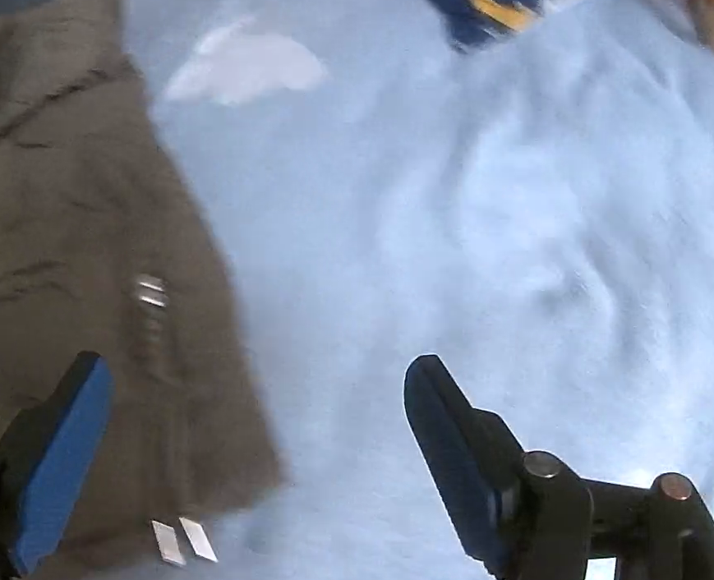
Query: Please report the distance between the lens and the spot at pixel (435, 406). Tell me briefly.
Result: 10.0 cm.
Query: Tell me which of the spot at pixel (163, 169) and the spot at pixel (151, 84) sits nearer to the lens. Tell me briefly.
Result: The spot at pixel (163, 169), it seems.
Query: Would you say the spot at pixel (193, 552) sits under 8 cm away from the camera? Reply YES or NO.
Result: NO
Query: Are the camera and the spot at pixel (114, 269) separated by more than 50 cm? Reply YES or NO.
Result: NO
Query: the depth at the spot at pixel (608, 29)? Tell me briefly.
Result: Estimated at 32.7 cm.
Query: Can you estimate how far the spot at pixel (608, 29) is from the spot at pixel (193, 552)? Tell me briefly.
Result: Approximately 43.7 cm.
